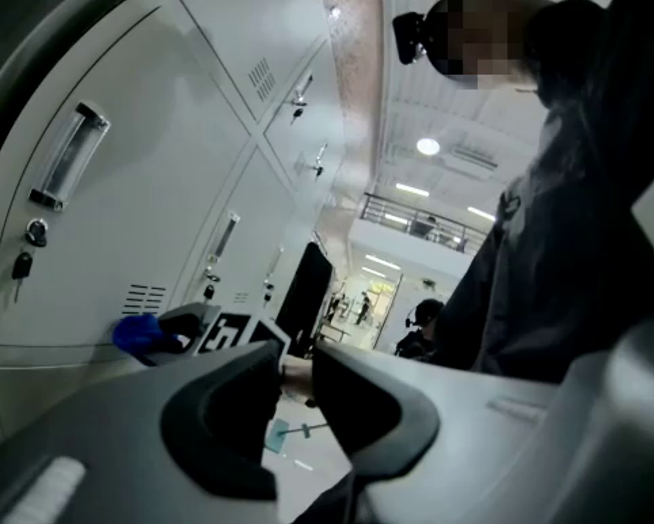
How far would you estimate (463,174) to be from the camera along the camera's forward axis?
4833mm

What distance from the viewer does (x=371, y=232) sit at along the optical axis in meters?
5.321

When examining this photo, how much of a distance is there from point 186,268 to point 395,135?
17.719 feet

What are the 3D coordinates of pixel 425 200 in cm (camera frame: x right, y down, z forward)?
(298.0, -180.2, 581.3)

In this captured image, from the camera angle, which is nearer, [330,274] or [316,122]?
[316,122]

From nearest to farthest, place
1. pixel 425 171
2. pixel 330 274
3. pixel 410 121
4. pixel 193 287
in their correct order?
pixel 193 287
pixel 330 274
pixel 410 121
pixel 425 171

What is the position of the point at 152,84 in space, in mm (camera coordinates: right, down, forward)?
(-190, -202, 132)

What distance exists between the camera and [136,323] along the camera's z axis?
199mm

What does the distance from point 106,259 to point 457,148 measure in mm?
5998

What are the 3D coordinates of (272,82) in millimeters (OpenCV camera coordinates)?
(-99, -361, 314)

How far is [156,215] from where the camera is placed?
213 millimetres

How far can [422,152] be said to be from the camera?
4.641 metres

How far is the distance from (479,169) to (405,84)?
293.7 cm

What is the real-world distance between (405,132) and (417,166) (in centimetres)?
111.4

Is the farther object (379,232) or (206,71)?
(379,232)

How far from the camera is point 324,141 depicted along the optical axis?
68.7 centimetres

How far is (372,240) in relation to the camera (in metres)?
5.277

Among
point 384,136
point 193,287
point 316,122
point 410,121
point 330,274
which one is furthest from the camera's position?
point 384,136

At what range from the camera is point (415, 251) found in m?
5.255

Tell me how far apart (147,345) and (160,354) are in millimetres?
22

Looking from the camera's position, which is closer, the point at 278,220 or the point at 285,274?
the point at 278,220

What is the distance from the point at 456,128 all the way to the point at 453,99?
0.706m

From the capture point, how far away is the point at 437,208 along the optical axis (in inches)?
229.17
